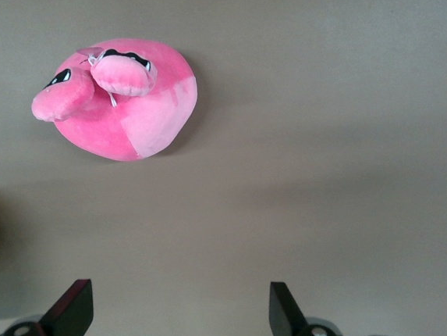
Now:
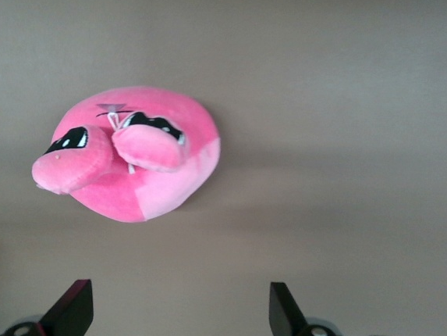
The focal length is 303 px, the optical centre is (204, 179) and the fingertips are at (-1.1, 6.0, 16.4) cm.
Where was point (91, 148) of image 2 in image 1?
[74, 80]
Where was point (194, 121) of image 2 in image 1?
[166, 60]
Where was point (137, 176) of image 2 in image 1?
[120, 108]
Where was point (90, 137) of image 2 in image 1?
[73, 73]
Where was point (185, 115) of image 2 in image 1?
[157, 55]
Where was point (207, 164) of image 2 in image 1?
[184, 99]
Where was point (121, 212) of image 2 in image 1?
[113, 146]
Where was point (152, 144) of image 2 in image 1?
[120, 67]
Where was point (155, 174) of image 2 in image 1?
[134, 104]
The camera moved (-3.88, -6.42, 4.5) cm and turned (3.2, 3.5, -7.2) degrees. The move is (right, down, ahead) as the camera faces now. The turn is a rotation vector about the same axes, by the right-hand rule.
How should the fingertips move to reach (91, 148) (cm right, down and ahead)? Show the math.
Match in image 1: (74, 80)
Lens distortion: small
Without the rotation = (74, 80) rotated by (-3.2, -3.5, 7.2) degrees = (67, 79)
Disparity in y = 79 - 148 = -69 px
Pixels from centre = 79 - 179 = -100 px
Depth = (focal length * move down - pixels from centre * move ahead) / disparity = (303 * (-6.42) - (-100) * 4.5) / (-69) = (-1945.26 - (-450)) / (-69) = -1495.26 / (-69) = 21.7 cm
Right of the camera = (x - centre x) * depth / focal length = (91 - 204) * 21.7 / 303 = -8.1 cm
Down from the camera = (y - centre y) * depth / focal length = (148 - 179) * 21.7 / 303 = -2.2 cm
Offset = (right, down, depth) - fingertips = (-8.1, -2.2, 21.7) - (-1.1, 6.0, 16.4) = (-7.0, -8.2, 5.3) cm
Between the fingers? no
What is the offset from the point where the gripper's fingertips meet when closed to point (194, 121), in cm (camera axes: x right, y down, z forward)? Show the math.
Match in image 1: (166, 60)
Lens distortion: small
Without the rotation = (166, 60) rotated by (-3.2, -3.5, 7.2) degrees = (162, 73)
Disparity in y = 73 - 121 = -48 px
Pixels from centre = 73 - 179 = -106 px
Depth = (focal length * move down - pixels from centre * move ahead) / disparity = (303 * (-6.42) - (-106) * 4.5) / (-48) = (-1945.26 - (-477)) / (-48) = -1468.26 / (-48) = 30.6 cm
Right of the camera = (x - centre x) * depth / focal length = (194 - 204) * 30.6 / 303 = -1.0 cm
Down from the camera = (y - centre y) * depth / focal length = (121 - 179) * 30.6 / 303 = -5.9 cm
Offset = (right, down, depth) - fingertips = (-1.0, -5.9, 30.6) - (-1.1, 6.0, 16.4) = (0.1, -11.9, 14.2) cm
Between the fingers? no
